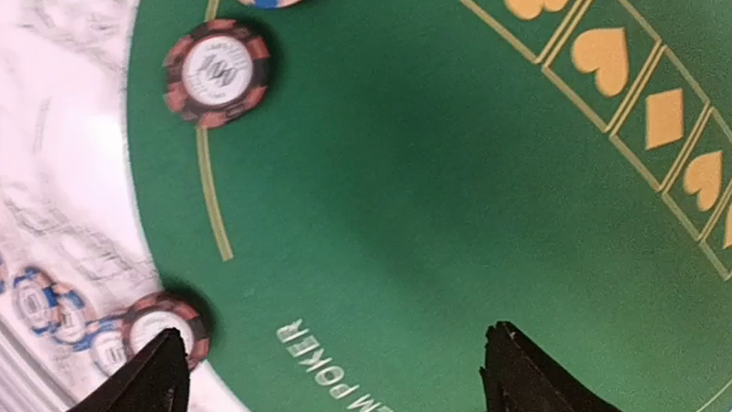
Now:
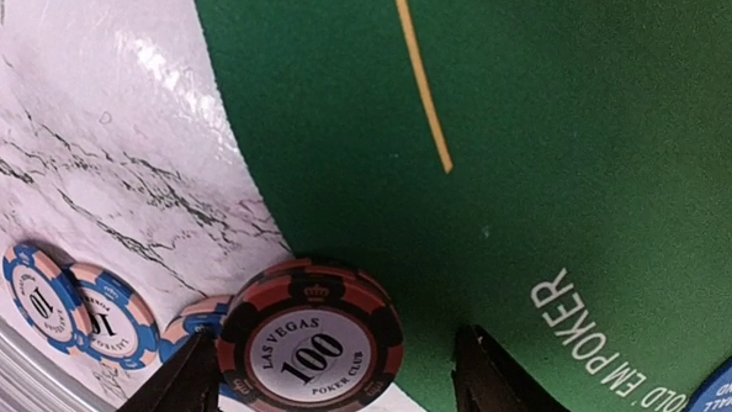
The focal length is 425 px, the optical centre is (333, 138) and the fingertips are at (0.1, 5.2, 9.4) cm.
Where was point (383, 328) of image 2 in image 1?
[197, 329]
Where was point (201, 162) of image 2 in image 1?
[128, 239]
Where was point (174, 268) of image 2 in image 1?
[108, 291]
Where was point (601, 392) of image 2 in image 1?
out of view
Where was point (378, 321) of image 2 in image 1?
[194, 324]
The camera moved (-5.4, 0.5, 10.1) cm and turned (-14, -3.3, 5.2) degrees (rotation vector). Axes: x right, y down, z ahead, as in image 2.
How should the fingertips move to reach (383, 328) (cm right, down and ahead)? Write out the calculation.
In image 1: (197, 329)
Lens distortion: too large to triangulate
Estimated depth ≈ 8.1 cm
Right of the camera ≈ 1.0 cm
Down from the camera ≈ 3.9 cm
Offset = (right, down, depth) - fingertips = (1.0, 3.9, 8.1) - (0.1, 5.2, 9.4) = (0.9, -1.3, -1.3) cm
Would closing now pinch that exact spot? maybe
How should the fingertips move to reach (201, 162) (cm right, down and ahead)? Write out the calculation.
In image 1: (128, 239)
Lens distortion: too large to triangulate
Estimated depth ≈ 8.8 cm
Right of the camera = (x - centre x) * depth / focal length = (201 - 333) * 8.8 / 425 = -2.7 cm
Down from the camera = (y - centre y) * depth / focal length = (162 - 138) * 8.8 / 425 = 0.5 cm
Offset = (right, down, depth) - fingertips = (-2.7, 0.5, 8.8) - (0.1, 5.2, 9.4) = (-2.8, -4.7, -0.6) cm
Would closing now pinch that exact spot? no
